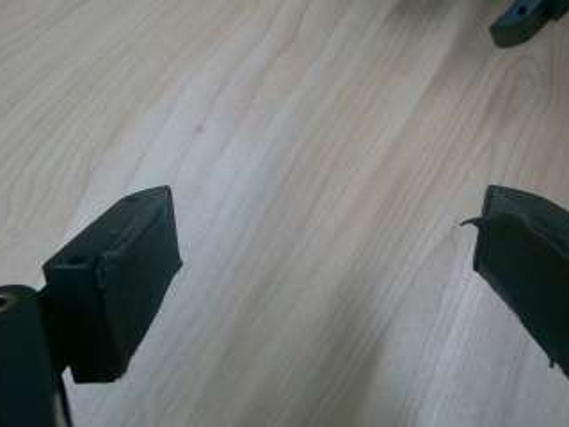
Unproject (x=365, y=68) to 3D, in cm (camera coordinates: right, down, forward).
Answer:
(4.0, -7.1, 18.7)

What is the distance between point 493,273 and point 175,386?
10.0cm

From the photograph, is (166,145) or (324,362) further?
(166,145)

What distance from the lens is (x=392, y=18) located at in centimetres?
20.4

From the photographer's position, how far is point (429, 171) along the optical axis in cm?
16.2

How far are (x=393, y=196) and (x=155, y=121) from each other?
0.349 feet

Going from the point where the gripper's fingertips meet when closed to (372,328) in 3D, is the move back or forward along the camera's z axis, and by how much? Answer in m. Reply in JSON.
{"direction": "forward", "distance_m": 0.022}

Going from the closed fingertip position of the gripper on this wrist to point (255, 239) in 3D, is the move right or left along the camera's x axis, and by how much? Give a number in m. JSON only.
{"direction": "left", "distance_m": 0.025}

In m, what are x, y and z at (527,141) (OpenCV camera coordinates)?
(0.111, -0.033, 0.171)

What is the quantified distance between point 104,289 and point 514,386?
0.131m

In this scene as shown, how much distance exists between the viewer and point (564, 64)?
0.194m

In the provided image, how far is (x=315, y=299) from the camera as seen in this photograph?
0.449ft

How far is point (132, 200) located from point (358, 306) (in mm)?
84

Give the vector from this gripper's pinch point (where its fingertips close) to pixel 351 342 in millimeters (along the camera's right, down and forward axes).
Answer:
(9, 42, 20)

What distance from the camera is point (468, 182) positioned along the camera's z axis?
0.160 meters

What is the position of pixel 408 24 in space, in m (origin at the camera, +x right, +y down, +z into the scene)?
(0.066, -0.101, 0.203)

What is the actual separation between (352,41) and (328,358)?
0.501ft

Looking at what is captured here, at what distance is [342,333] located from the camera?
0.434 ft

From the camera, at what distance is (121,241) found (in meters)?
0.076

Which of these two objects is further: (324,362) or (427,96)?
(427,96)

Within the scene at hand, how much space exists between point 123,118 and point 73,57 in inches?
1.82

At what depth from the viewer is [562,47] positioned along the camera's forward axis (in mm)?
200

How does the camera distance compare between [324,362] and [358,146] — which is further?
[358,146]

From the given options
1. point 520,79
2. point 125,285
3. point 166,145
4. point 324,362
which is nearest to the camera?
point 125,285

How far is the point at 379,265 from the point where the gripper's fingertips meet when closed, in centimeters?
4.2

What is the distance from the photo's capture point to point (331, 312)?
135 mm

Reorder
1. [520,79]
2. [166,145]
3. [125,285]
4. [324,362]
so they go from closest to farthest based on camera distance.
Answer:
[125,285], [324,362], [166,145], [520,79]
